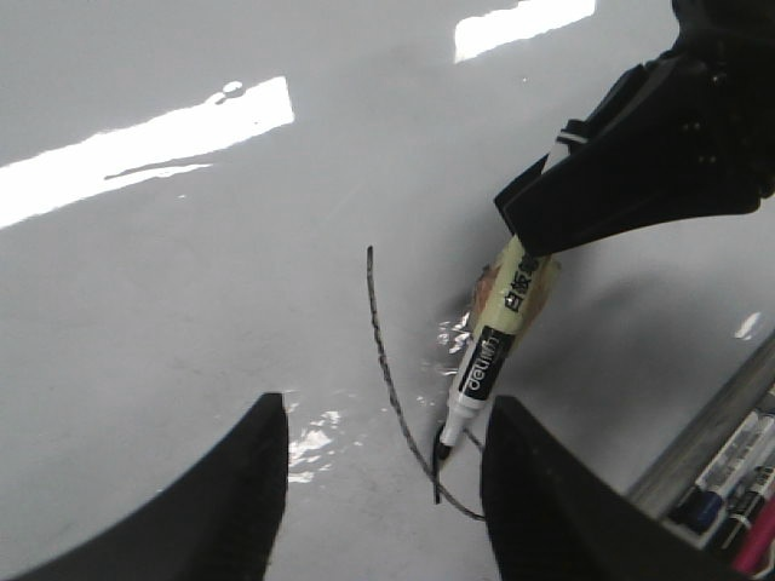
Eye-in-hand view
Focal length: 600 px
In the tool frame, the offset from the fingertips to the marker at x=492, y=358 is 4.0 cm right, 3.8 cm down and 9.8 cm forward.
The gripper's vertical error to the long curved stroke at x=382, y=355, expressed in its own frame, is 4.7 cm down.
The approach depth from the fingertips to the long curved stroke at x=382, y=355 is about 11.7 cm.
